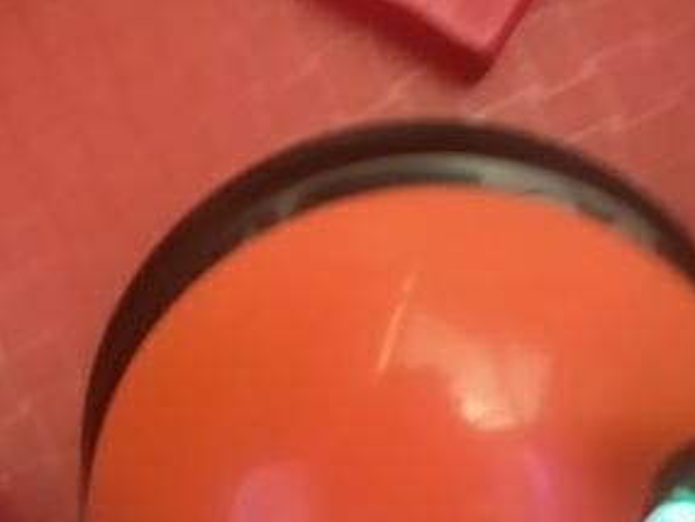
Question: Depth reading at point (64, 403)?
Answer: Its depth is about 11.2cm.

Question: Okay, point (549, 447) versus point (152, 164): which one's closer to the camera?
Answer: Point (549, 447) is nearer.

Question: I'd like the distance from the camera to point (437, 486).
Answer: 7.7cm, roughly.

Question: Which one is more in the foreground, point (247, 1) or point (637, 340)?
Answer: Point (637, 340) is nearer.

Question: Check whether the distance from the camera to point (23, 396) is below 5.1cm. Return a boolean.
Answer: false

Question: need distance point (247, 1) to point (637, 340)
Answer: I get 6.7cm.

